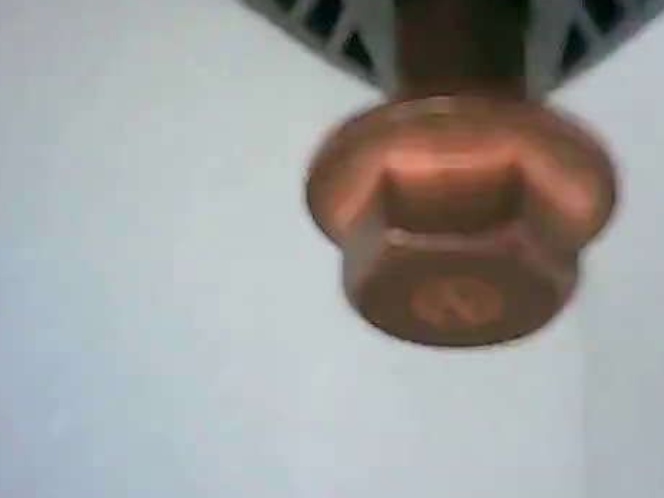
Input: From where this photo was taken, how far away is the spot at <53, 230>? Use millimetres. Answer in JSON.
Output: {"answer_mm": 333}
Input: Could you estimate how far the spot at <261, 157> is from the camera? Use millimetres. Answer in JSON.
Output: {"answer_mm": 305}
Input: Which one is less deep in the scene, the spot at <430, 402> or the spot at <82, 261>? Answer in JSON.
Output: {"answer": "spot at <430, 402>"}
